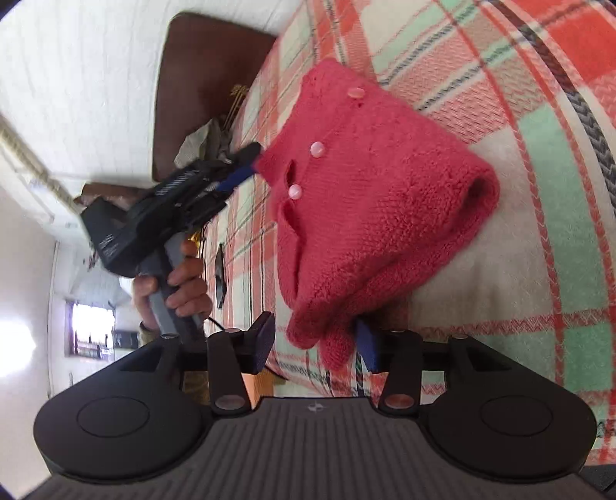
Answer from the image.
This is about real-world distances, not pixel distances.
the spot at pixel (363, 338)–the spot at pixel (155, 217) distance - 20 cm
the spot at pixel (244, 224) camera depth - 48 cm
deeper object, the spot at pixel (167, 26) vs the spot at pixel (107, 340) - The spot at pixel (107, 340)
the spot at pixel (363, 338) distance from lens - 11 cm
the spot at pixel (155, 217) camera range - 22 cm
